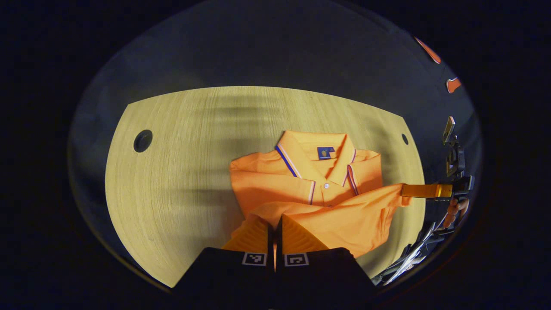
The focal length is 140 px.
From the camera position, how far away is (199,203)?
19.8 centimetres

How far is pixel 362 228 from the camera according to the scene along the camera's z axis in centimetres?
20.3

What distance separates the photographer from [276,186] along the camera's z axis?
22.4 cm

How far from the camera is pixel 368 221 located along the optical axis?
207 mm

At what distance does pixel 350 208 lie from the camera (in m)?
0.185

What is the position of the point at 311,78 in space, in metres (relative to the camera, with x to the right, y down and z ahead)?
(0.086, -0.217, 0.270)

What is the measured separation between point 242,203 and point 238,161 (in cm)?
8.1

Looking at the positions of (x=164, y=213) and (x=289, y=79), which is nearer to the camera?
(x=164, y=213)

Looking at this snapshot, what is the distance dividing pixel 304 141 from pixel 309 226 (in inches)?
6.89

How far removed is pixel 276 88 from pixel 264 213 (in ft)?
1.067

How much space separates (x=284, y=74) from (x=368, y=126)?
30.0 cm

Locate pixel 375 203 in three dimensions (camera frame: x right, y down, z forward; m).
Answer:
(0.197, 0.100, 0.205)

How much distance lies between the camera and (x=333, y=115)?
12.75 inches

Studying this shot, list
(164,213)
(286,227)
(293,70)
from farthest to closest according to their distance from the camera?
(293,70) > (164,213) > (286,227)

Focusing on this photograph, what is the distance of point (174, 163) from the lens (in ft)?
0.687

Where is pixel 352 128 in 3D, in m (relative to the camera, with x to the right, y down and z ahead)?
(0.210, -0.092, 0.324)

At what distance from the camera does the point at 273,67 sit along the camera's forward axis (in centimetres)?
22.2

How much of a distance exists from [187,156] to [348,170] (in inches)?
12.76

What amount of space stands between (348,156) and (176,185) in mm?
354

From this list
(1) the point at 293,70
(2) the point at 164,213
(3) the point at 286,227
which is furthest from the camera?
(1) the point at 293,70

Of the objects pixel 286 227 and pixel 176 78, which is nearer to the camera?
pixel 286 227

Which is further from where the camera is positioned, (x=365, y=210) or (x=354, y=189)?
(x=354, y=189)

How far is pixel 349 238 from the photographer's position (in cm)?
19.3
